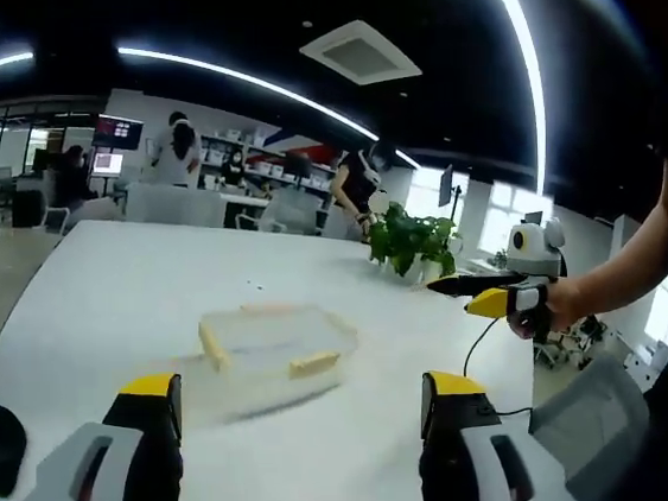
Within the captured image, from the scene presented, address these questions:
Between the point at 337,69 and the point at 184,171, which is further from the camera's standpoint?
the point at 337,69

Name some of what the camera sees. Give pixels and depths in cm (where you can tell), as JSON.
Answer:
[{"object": "clear plastic food container", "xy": [277, 348]}, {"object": "white desk", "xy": [131, 279], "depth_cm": 37.0}, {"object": "potted plant", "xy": [413, 243], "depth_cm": 82.9}]

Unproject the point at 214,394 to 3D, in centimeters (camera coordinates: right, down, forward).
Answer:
(-12.5, 15.4, 21.4)

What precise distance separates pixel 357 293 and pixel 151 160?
7.612 feet

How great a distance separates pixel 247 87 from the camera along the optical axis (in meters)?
3.71

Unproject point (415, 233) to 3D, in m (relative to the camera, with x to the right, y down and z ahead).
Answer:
(0.277, -0.059, 0.819)

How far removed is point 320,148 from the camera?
5.70 metres

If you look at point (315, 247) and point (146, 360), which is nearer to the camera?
point (146, 360)

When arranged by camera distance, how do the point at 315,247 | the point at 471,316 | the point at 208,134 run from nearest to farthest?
the point at 471,316
the point at 315,247
the point at 208,134

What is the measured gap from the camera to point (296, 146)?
5.54 m

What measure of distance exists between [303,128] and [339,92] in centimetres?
229.5

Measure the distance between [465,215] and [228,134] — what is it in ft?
18.59

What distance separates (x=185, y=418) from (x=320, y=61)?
307.2cm

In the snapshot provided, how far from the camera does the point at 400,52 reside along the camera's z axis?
1.76 meters

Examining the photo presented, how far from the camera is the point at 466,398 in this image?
0.08 metres

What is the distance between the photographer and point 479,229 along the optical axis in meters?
5.10

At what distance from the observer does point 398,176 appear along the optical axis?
6121 mm

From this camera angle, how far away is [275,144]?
17.625 ft
